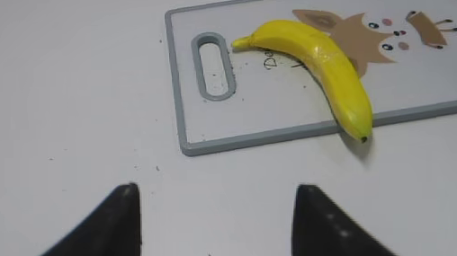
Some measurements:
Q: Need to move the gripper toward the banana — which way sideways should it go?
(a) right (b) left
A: a
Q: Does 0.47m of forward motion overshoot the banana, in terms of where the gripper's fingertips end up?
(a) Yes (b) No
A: a
